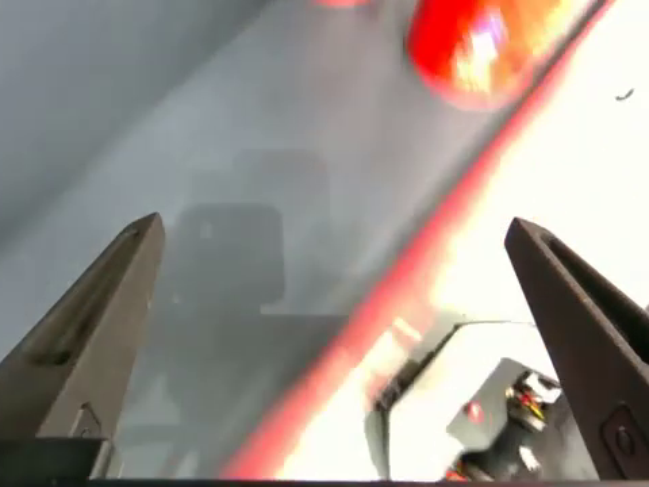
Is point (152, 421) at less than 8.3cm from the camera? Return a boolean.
false
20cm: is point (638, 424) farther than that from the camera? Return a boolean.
false
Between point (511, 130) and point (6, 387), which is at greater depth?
point (511, 130)
